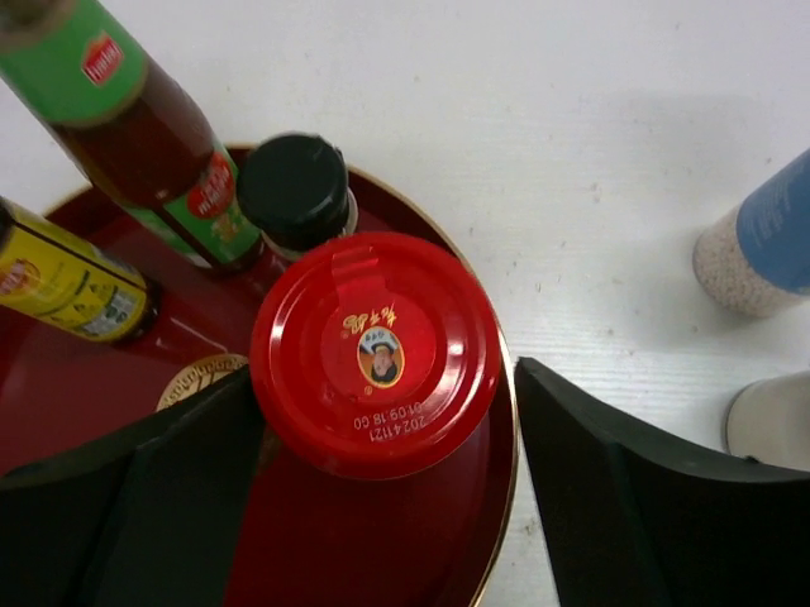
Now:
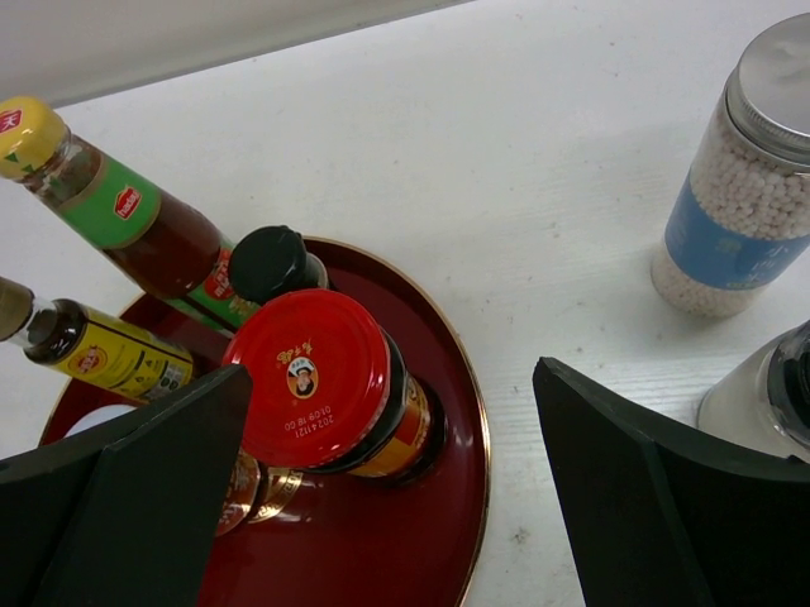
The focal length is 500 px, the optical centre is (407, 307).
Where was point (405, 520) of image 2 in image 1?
[405, 503]
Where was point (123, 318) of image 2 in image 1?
[51, 218]
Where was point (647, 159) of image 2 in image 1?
[700, 132]
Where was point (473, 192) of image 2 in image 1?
[507, 133]
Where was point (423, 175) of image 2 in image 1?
[449, 101]
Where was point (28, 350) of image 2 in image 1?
out of view
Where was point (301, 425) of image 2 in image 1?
[378, 424]
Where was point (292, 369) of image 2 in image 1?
[366, 343]
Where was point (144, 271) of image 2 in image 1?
[109, 165]
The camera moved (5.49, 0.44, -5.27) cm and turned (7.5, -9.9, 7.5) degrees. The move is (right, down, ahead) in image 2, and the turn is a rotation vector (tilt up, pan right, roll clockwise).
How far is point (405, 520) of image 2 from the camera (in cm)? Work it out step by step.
Same point in image 1: (405, 503)
Lens distortion: small
Corrected for the turn = (405, 503) rotated by (-7.5, 9.9, -7.5) degrees = (527, 580)
Parallax in x = 527 - 405 = 122 px
Pixels from centre = 527 - 407 = 120 px
Depth = (focal length * move right - pixels from centre * move ahead) / parallax = (500 * 5.49 - 120 * (-5.27)) / 122 = (2745 - (-632.4)) / 122 = 3377.4 / 122 = 27.7 cm
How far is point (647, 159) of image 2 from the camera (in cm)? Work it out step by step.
Same point in image 1: (700, 132)
Lens distortion: small
Corrected for the turn = (700, 132) rotated by (-7.5, 9.9, -7.5) degrees = (789, 141)
Parallax in x = 789 - 647 = 142 px
Pixels from centre = 789 - 407 = 382 px
Depth = (focal length * move right - pixels from centre * move ahead) / parallax = (500 * 5.49 - 382 * (-5.27)) / 142 = (2745 - (-2013.14)) / 142 = 4758.14 / 142 = 33.5 cm
